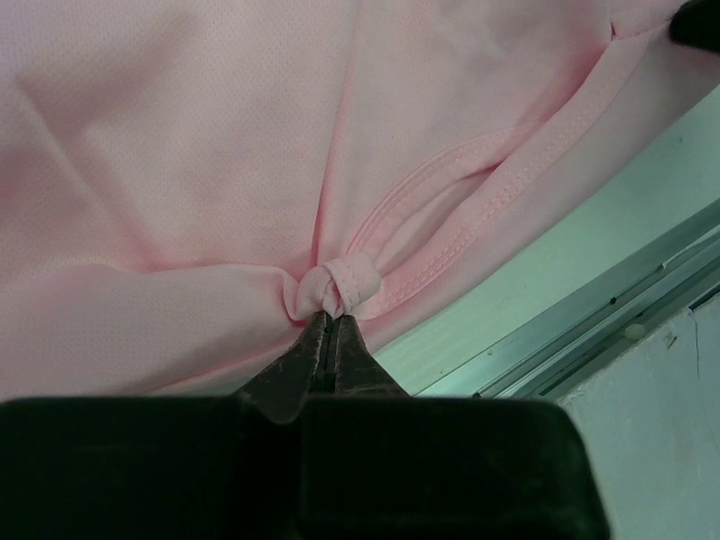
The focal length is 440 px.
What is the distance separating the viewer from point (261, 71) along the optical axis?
14.9cm

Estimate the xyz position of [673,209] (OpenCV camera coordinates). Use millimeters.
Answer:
(169, -34, 229)

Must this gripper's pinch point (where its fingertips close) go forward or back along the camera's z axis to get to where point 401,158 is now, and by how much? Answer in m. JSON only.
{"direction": "forward", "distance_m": 0.022}

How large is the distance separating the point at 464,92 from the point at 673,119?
0.105 meters

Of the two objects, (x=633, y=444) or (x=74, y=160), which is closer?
(x=74, y=160)

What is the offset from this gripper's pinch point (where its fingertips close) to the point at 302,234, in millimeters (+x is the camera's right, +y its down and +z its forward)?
(-13, -31, 12)

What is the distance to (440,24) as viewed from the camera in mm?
169

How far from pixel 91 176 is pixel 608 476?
0.895 feet

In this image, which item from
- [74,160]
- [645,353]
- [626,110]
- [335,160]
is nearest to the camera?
[74,160]

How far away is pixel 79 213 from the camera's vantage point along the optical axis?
0.450 feet

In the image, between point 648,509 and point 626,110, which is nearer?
point 626,110

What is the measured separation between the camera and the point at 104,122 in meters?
0.135

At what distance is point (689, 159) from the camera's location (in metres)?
0.229

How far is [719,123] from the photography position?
0.766 feet

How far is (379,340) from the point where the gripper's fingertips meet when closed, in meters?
0.027

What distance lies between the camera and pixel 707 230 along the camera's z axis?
240 millimetres

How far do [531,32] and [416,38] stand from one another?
0.177 ft

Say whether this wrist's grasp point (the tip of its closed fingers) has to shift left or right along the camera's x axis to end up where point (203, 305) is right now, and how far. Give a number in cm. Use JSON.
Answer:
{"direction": "left", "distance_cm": 4.5}

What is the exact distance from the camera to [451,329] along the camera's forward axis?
189 mm

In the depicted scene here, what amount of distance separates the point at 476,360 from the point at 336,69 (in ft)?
0.436

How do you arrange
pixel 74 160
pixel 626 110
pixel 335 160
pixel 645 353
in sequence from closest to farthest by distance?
pixel 74 160 → pixel 335 160 → pixel 626 110 → pixel 645 353

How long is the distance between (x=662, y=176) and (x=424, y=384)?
0.539 feet

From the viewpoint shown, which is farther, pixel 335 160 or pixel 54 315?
pixel 335 160

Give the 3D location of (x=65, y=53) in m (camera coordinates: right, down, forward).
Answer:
(-0.083, -0.064, 0.127)

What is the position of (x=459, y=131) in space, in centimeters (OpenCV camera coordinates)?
(4.4, -5.8, 17.8)

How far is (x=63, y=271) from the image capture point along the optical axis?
5.44 inches

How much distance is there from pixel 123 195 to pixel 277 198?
0.049m
